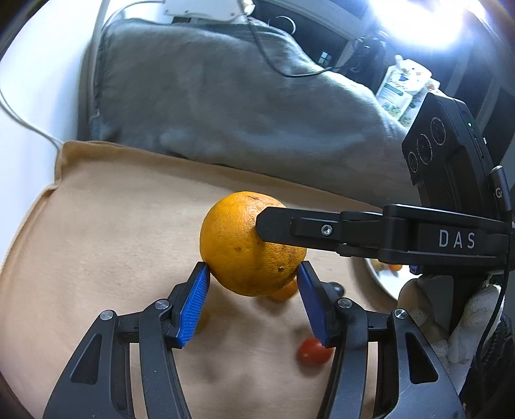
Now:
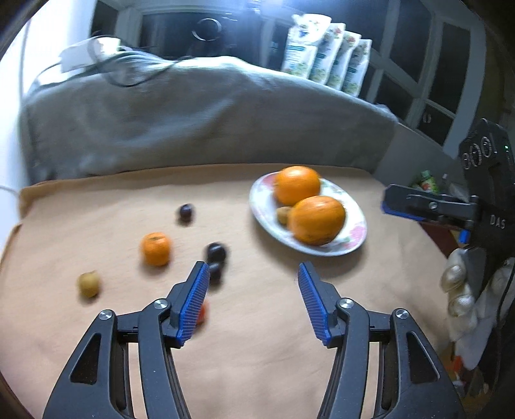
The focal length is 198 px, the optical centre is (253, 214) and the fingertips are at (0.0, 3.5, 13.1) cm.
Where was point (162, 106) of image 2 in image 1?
[300, 112]
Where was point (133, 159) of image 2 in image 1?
[245, 157]
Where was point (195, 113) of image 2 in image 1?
[329, 135]
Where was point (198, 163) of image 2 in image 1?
[307, 184]
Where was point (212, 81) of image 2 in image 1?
[353, 109]
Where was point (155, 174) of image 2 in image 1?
[261, 181]
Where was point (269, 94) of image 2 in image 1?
[390, 143]
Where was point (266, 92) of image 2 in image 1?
[388, 139]
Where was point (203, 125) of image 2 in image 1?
[332, 151]
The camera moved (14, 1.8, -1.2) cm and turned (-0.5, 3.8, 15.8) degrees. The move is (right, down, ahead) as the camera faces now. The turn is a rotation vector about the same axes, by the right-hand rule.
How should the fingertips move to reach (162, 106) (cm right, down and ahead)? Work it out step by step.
Match in image 1: (300, 112)
Lens distortion: too large to triangulate
Estimated depth ≈ 23.5 cm
Right of the camera ≈ -13.2 cm
Down from the camera ≈ -15.7 cm
From the fingertips = (right, down, depth) − fingertips = (-13.2, -15.7, 23.5) − (0.0, 3.5, 13.1) = (-13.2, -19.2, 10.4) cm
Would the fingertips close on that exact spot? no
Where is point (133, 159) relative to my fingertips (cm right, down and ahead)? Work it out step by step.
Match in image 1: (245, 157)
Lens distortion: too large to triangulate
Estimated depth ≈ 26.0 cm
Right of the camera ≈ -18.8 cm
Down from the camera ≈ -8.5 cm
From the fingertips = (right, down, depth) − fingertips = (-18.8, -8.5, 26.0) − (0.0, 3.5, 13.1) = (-18.8, -12.0, 12.9) cm
Would the fingertips close on that exact spot? no
